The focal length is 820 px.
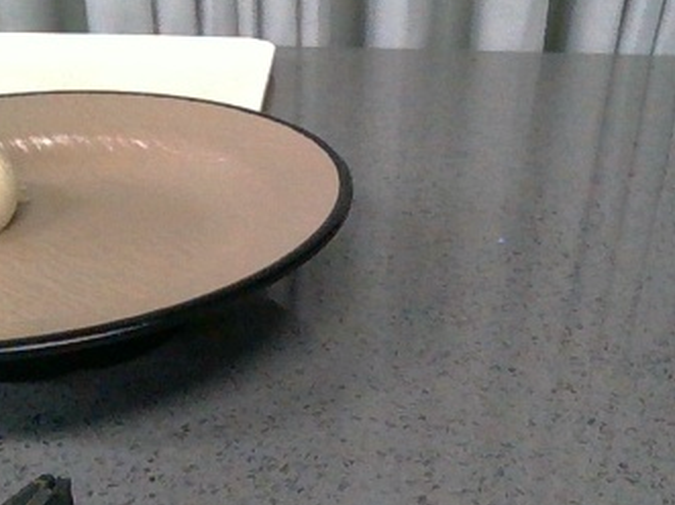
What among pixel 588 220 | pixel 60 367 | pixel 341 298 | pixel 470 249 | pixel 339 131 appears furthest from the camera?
pixel 339 131

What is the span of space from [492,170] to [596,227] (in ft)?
0.274

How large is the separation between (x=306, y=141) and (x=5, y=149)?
0.454 feet

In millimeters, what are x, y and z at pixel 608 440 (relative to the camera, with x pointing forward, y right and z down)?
(242, 82, 57)

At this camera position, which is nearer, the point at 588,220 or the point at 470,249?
the point at 470,249

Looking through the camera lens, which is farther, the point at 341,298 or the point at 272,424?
the point at 341,298

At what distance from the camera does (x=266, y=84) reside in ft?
1.893

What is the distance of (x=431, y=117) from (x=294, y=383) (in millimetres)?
322

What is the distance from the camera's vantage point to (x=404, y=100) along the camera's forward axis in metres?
0.583

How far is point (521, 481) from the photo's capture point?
22.4 cm

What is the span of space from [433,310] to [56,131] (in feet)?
0.634

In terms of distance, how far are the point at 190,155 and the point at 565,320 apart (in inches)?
6.82

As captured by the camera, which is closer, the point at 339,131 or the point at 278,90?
the point at 339,131

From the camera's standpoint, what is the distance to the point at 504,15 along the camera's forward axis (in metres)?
0.727

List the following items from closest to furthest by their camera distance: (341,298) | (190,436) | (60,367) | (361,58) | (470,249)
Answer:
(190,436), (60,367), (341,298), (470,249), (361,58)

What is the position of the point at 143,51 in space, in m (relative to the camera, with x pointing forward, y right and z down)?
(0.665, -0.156, -0.161)

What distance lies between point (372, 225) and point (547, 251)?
81 mm

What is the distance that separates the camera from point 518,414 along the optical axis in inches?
9.94

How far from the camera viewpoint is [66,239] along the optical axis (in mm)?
305

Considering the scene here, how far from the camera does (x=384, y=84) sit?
24.48 inches

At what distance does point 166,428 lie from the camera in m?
0.241

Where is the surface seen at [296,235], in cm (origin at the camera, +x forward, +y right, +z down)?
(25.7, -1.3, -0.5)

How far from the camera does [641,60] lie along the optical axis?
70.7 centimetres
